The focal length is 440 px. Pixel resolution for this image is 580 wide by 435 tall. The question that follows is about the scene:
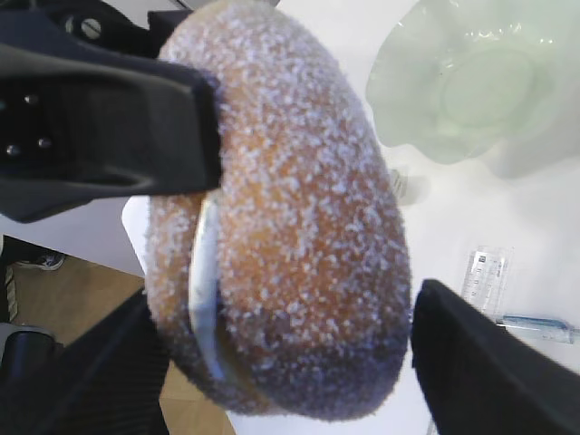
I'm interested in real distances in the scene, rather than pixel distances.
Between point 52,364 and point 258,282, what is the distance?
0.141 feet

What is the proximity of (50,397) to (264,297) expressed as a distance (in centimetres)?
3.7

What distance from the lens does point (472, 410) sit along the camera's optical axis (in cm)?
8.6

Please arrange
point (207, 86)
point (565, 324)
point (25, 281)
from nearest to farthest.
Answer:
point (207, 86) < point (565, 324) < point (25, 281)

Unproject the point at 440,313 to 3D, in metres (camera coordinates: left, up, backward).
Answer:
(-0.033, -0.025, -0.099)

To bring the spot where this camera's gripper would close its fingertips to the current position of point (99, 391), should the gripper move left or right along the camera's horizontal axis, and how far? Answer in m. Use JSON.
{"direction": "left", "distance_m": 0.033}

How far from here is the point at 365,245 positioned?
0.220 feet

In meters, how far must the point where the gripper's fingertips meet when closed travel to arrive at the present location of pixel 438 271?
0.33

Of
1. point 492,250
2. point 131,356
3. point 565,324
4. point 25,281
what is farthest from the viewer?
point 25,281

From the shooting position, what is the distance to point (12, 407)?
0.07 meters

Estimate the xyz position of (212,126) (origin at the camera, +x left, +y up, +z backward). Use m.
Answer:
(0.012, 0.011, -0.068)

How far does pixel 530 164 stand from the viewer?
40.6 cm

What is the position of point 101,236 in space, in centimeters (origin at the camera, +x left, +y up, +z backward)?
(57.5, -10.9, -134.8)

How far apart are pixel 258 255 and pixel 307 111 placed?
0.074 ft

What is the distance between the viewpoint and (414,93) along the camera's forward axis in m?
0.50

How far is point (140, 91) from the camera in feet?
0.23

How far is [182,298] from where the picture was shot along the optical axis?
2.91 inches

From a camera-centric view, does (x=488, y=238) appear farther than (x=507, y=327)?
Yes

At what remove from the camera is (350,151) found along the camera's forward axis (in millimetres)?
66

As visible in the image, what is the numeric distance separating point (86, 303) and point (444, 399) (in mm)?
2534

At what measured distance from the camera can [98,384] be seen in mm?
80

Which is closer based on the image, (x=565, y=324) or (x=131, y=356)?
(x=131, y=356)

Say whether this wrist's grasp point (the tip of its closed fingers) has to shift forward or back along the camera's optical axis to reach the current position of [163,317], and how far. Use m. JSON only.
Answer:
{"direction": "back", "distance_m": 0.043}

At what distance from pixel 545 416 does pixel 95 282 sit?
8.365ft

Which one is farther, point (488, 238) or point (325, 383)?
point (488, 238)

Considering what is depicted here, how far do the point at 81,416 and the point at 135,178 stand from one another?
0.04 m

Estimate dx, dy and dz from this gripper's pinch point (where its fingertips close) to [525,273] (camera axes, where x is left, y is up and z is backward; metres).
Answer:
(-0.195, -0.036, -0.251)
